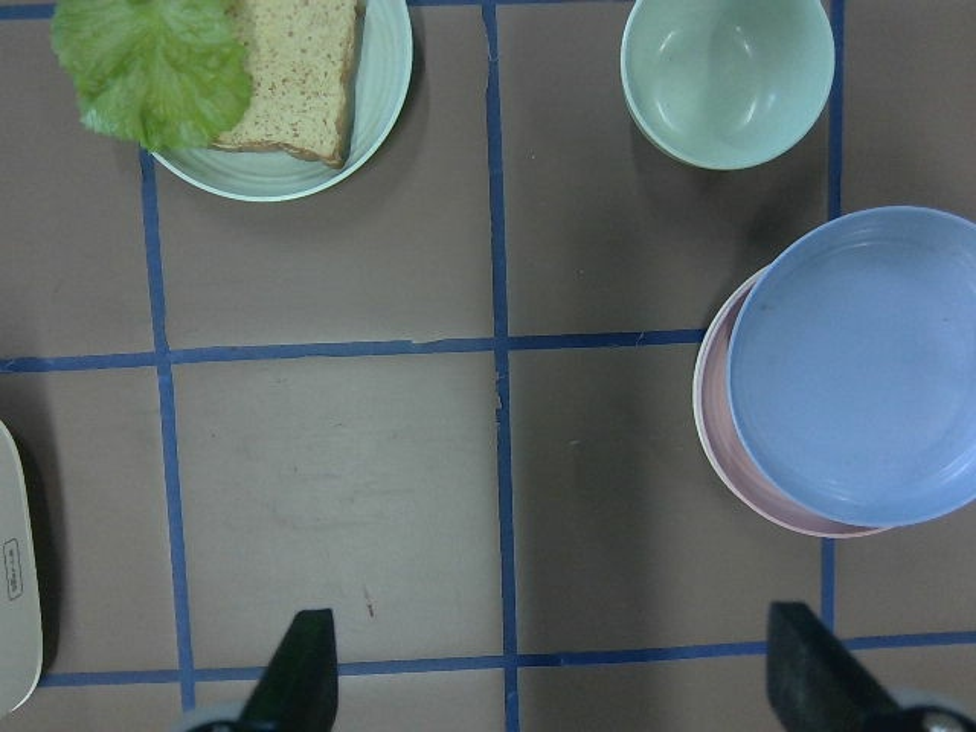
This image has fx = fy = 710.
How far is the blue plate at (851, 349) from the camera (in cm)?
45.6
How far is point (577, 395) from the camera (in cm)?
51.3
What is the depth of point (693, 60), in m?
0.487
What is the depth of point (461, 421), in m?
0.513
